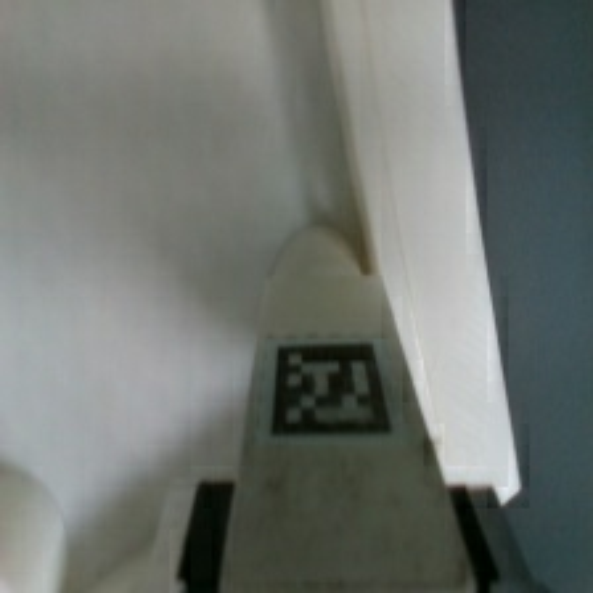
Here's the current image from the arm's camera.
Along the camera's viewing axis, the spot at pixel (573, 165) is 14cm out.
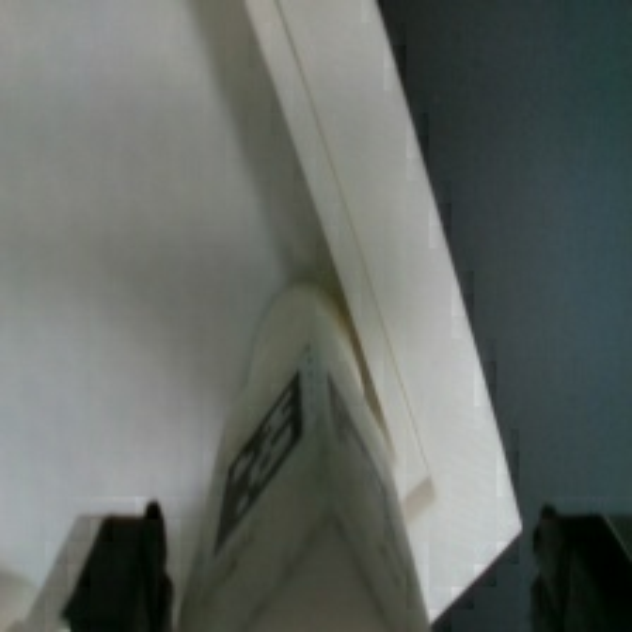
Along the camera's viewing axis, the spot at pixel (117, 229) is 13cm out.
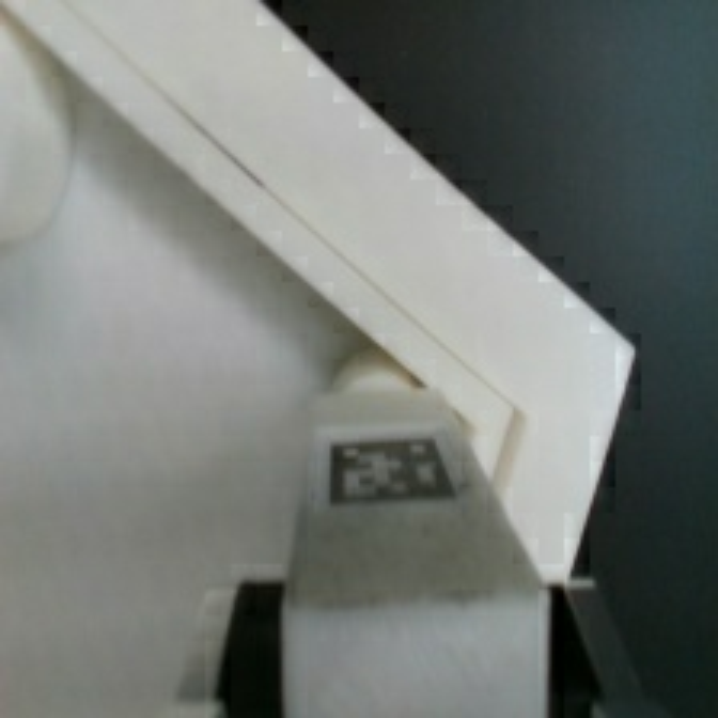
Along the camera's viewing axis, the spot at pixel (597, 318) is 12cm out.
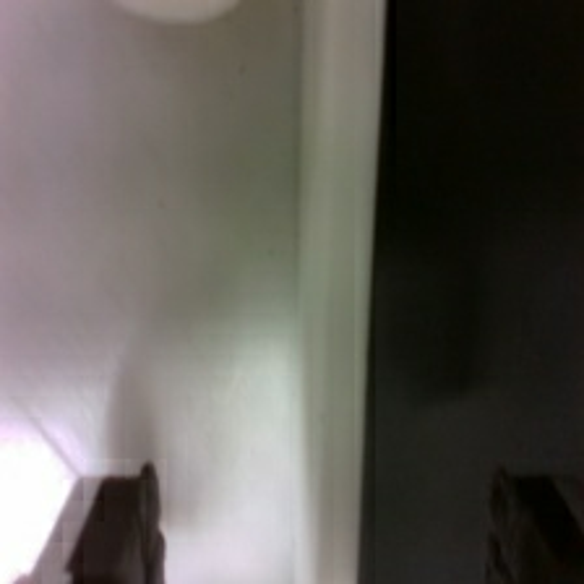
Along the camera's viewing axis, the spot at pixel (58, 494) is 9cm out.
